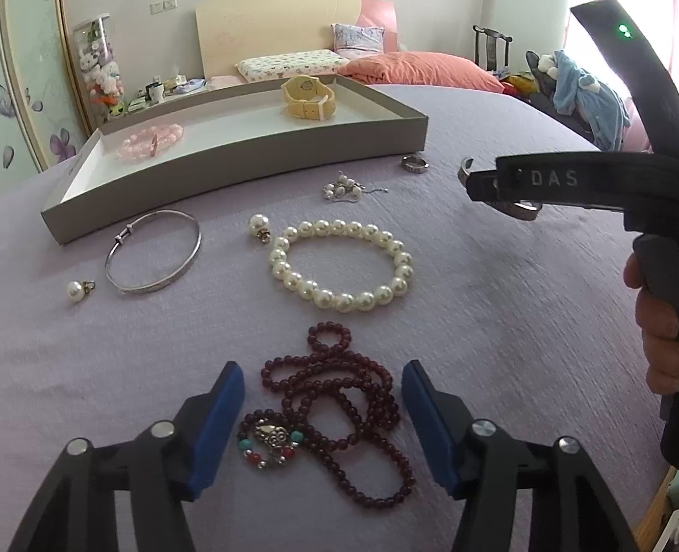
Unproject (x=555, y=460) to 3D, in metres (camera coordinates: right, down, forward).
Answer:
(0.057, 0.046, 0.055)

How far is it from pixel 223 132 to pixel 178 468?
12.55 inches

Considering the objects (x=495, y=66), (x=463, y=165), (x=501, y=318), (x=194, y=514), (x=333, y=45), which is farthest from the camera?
(x=495, y=66)

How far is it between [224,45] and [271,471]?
2.271 m

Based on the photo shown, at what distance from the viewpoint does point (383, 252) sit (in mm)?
173

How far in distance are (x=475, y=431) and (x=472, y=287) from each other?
103mm

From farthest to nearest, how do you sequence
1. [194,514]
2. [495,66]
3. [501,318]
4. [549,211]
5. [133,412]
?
[495,66], [549,211], [501,318], [133,412], [194,514]

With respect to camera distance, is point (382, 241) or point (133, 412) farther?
point (382, 241)

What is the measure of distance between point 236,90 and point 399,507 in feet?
1.410

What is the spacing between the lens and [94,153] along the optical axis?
0.856 ft

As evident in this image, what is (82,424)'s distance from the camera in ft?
0.311

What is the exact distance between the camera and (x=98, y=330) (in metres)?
0.130

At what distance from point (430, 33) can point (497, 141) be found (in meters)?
2.769

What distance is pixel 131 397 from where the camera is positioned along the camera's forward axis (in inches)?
4.29

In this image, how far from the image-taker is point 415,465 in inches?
3.91

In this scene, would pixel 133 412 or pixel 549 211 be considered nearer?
pixel 133 412

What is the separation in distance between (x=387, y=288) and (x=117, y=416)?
0.141 metres

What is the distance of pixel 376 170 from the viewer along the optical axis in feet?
0.781

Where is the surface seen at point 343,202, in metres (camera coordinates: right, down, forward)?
(0.003, -0.049, 0.206)

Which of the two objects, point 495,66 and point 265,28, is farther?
point 495,66

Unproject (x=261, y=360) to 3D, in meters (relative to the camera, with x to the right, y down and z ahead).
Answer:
(-0.033, 0.036, 0.127)

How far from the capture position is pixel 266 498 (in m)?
0.089

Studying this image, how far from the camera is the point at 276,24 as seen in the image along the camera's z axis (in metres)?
1.587
